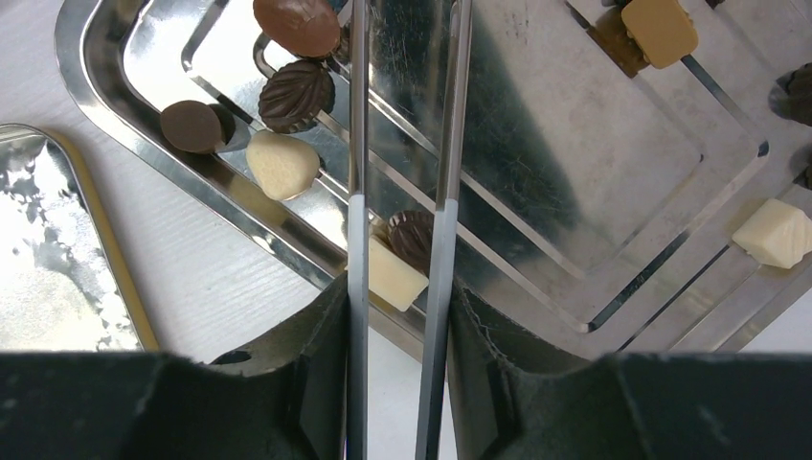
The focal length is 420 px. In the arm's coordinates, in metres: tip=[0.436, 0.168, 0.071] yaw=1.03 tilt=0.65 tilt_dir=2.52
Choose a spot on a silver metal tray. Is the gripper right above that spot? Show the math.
Silver metal tray: pixel (72, 309)
Where the gripper would land: (394, 244)
Offset right in the picture ≈ -0.164 m
Offset up in the picture ≈ -0.036 m
Picture right, in the arm's axes = (cos(yaw), sin(yaw)) = (cos(1.03), sin(1.03)) = (0.515, 0.857)
Picture up, in the arm's axes = (-sin(yaw), cos(yaw)) = (-0.857, 0.515)
Move = offset right × picture right + offset up × picture up = -0.164 × (0.515, 0.857) + (-0.036) × (-0.857, 0.515) = (-0.054, -0.159) m
New position = tip + move = (0.436, 0.168) + (-0.054, -0.159) = (0.382, 0.009) m
Length of the move = √((-0.054)² + (-0.159)²) = 0.168 m
Lined up (within 0.02 m)? 0.168 ≥ 0.02, so no
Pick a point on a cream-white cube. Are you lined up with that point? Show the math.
Cream-white cube: pixel (774, 235)
Where the gripper would land: (394, 244)
Offset right in the picture ≈ 0.185 m
Offset up in the picture ≈ 0.003 m
Picture right, in the arm's axes = (cos(yaw), sin(yaw)) = (cos(1.03), sin(1.03)) = (0.515, 0.857)
Picture up, in the arm's axes = (-sin(yaw), cos(yaw)) = (-0.857, 0.515)
Move = offset right × picture right + offset up × picture up = 0.185 × (0.515, 0.857) + 0.003 × (-0.857, 0.515) = (0.093, 0.160) m
New position = tip + move = (0.436, 0.168) + (0.093, 0.160) = (0.529, 0.328) m
Length of the move = √(0.093² + 0.160²) = 0.185 m
Lined up (within 0.02 m)? 0.185 ≥ 0.02, so no
